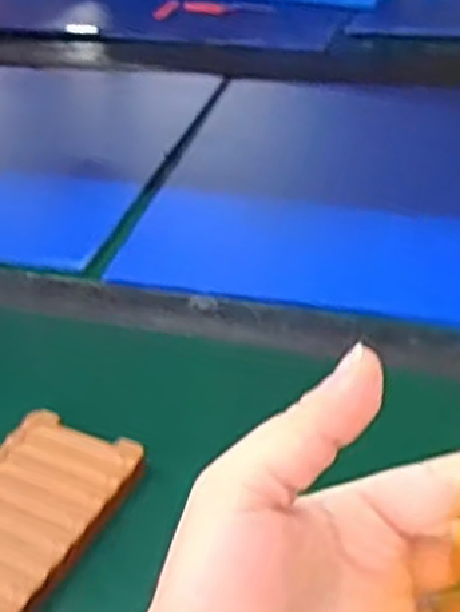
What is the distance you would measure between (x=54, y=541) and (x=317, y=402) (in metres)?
0.230

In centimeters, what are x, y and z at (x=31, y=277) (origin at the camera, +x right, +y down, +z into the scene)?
(-14.4, -2.1, 64.9)

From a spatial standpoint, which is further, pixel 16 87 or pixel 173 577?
pixel 16 87

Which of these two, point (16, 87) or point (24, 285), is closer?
point (24, 285)

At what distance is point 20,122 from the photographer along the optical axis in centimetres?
168.2

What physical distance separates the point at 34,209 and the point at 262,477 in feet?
2.319

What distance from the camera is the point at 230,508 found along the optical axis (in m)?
0.246

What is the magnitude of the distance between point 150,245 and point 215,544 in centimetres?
46.9

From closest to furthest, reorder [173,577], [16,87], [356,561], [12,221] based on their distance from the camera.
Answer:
1. [173,577]
2. [356,561]
3. [12,221]
4. [16,87]

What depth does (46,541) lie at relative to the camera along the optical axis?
0.435 m

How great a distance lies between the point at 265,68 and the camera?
1.026 meters

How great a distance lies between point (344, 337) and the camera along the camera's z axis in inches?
22.89

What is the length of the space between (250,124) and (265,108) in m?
0.044

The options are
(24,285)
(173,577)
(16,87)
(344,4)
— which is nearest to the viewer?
(173,577)

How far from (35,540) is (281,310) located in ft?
0.769

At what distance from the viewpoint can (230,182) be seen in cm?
80.3

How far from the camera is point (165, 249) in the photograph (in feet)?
2.291

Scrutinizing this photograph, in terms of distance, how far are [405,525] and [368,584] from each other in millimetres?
21

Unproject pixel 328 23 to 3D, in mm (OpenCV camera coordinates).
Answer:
(115, -335, 1087)

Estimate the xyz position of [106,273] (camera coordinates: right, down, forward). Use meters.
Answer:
(-0.090, -0.024, 0.656)

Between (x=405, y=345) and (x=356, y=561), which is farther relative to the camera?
(x=405, y=345)

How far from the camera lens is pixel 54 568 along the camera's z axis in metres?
0.420

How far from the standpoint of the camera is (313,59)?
1022 millimetres
